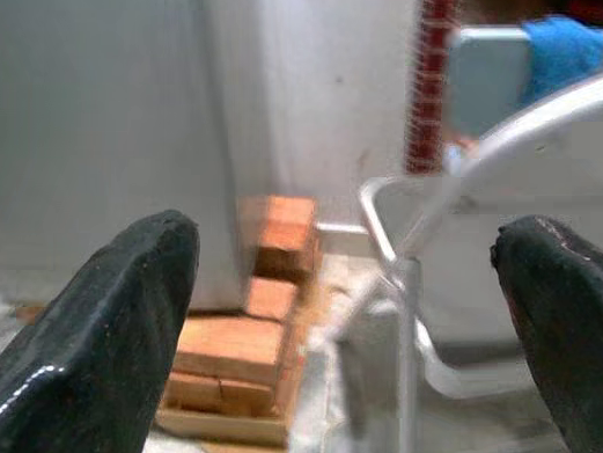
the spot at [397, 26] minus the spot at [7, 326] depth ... -19.9 centimeters
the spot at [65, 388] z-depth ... 5.8 centimeters
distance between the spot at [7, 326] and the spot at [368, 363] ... 83.2 centimeters
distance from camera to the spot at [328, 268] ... 120.6 centimeters
